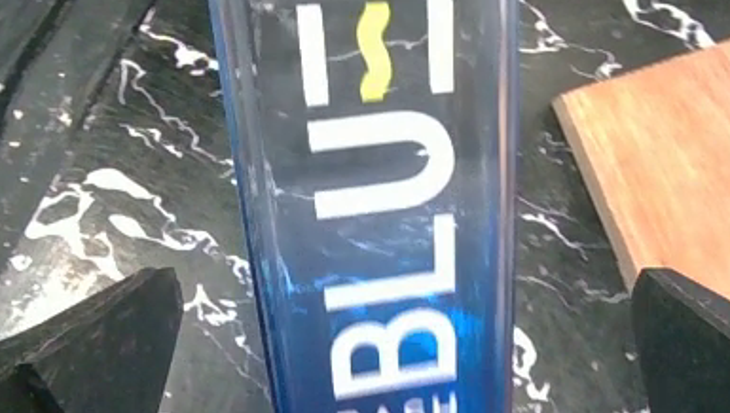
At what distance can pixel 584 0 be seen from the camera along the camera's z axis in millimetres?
402

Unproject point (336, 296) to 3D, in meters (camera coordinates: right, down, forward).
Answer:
(-0.006, 0.019, 0.178)

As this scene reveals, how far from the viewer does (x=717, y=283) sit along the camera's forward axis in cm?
36.5

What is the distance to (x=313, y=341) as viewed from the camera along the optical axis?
0.182m

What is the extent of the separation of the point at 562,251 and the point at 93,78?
22.0 cm

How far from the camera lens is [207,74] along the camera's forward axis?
364 mm

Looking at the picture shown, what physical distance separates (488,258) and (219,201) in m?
0.192

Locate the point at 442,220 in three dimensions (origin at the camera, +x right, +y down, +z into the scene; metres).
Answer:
(0.017, 0.003, 0.176)

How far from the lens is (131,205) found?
347mm

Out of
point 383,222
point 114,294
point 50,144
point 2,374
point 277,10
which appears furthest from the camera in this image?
point 50,144

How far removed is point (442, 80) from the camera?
163mm

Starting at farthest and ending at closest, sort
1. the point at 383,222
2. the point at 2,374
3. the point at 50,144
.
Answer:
the point at 50,144 → the point at 383,222 → the point at 2,374

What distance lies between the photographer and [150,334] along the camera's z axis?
13.7cm

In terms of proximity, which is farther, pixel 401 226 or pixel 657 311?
pixel 401 226

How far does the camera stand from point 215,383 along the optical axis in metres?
0.337

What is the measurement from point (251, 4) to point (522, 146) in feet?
0.812

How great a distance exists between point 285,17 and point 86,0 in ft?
0.810

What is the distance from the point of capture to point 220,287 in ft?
1.133

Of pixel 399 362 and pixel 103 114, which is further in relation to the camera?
pixel 103 114

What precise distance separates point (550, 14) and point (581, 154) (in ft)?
0.248

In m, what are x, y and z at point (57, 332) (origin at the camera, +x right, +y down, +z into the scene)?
(-0.040, 0.016, 0.110)
